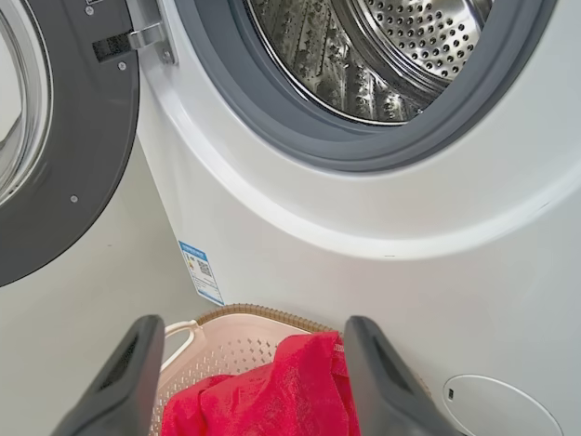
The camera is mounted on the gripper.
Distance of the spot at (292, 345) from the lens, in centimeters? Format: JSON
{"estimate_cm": 41.0}
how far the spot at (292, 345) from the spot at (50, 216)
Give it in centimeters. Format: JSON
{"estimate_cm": 29.8}
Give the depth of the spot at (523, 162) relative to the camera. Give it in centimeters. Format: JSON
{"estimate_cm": 31.3}
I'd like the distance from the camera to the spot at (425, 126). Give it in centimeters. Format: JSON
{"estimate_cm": 34.3}
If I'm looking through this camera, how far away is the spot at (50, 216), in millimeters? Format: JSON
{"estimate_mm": 477}
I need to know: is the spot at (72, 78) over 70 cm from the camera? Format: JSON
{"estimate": false}
